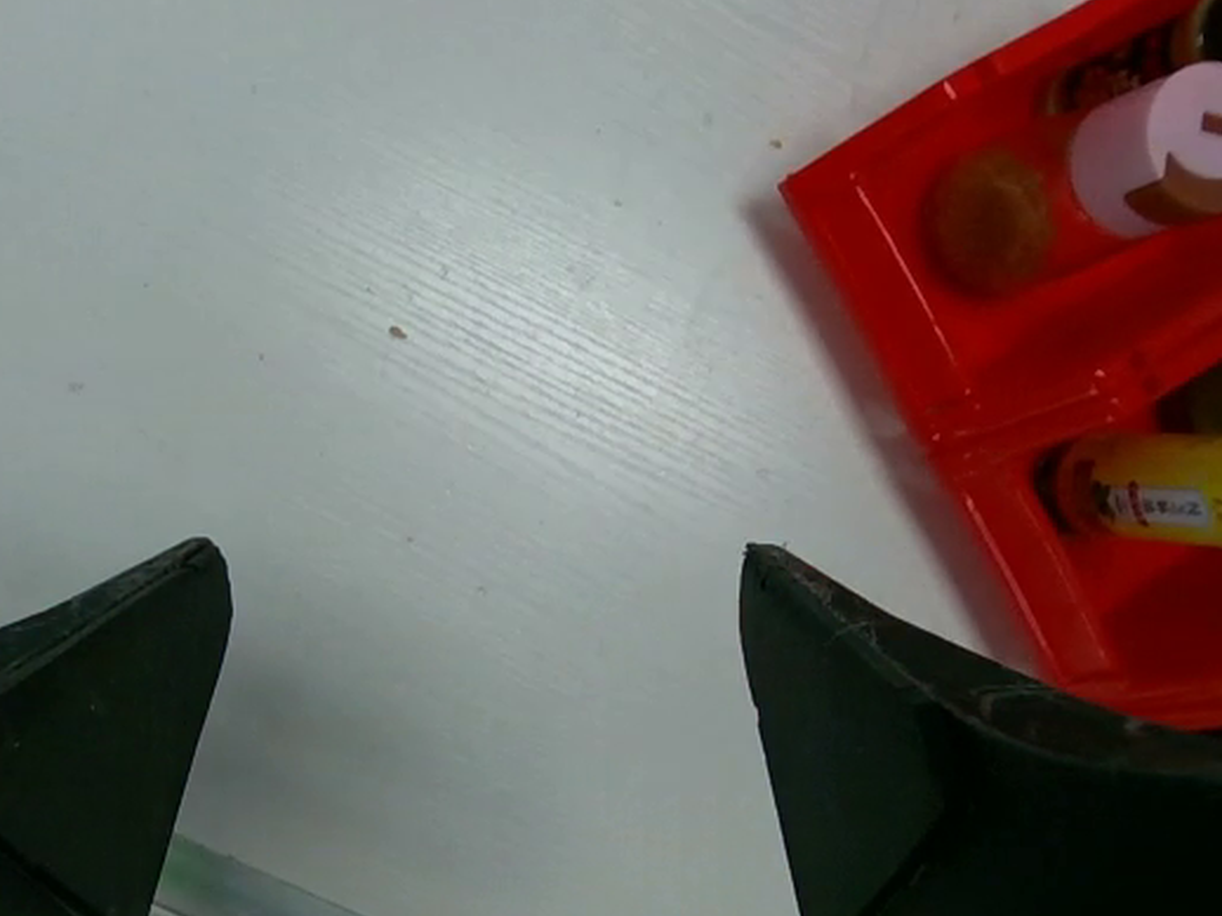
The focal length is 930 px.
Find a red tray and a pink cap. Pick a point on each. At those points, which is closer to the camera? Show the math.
Red tray: at (1154, 629), depth ~ 37.1 cm
Pink cap: at (1176, 151), depth ~ 27.8 cm
Comparison: 27.8 < 37.1
Answer: pink cap
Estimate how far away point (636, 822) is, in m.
0.371
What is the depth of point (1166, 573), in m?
0.398
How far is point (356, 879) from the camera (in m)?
0.356
